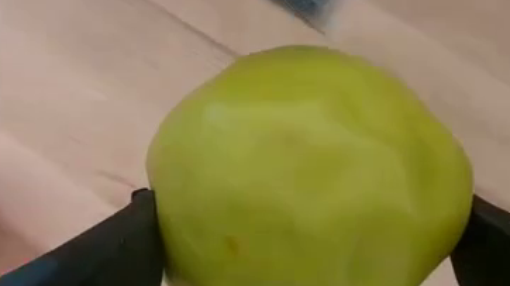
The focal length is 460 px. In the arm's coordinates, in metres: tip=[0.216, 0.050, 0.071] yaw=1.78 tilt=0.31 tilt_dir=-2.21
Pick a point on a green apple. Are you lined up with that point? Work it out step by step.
Green apple: at (306, 206)
Where the gripper would land: (312, 208)
Offset right in the image ≈ 0.002 m
Offset up in the image ≈ 0.009 m
Image right, in the arm's axes = (cos(yaw), sin(yaw)) = (cos(1.78), sin(1.78)) = (-0.208, 0.978)
Image up, in the arm's axes = (-sin(yaw), cos(yaw)) = (-0.978, -0.208)
Move = offset right × image right + offset up × image up = 0.002 × (-0.208, 0.978) + 0.009 × (-0.978, -0.208) = (-0.009, 0.000) m
Target = tip + move = (0.216, 0.050) + (-0.009, 0.000) = (0.207, 0.050) m
Distance to move = √((-0.009)² + 0.000²) = 0.009 m
Lined up (within 0.02 m)? 0.009 < 0.02, so yes
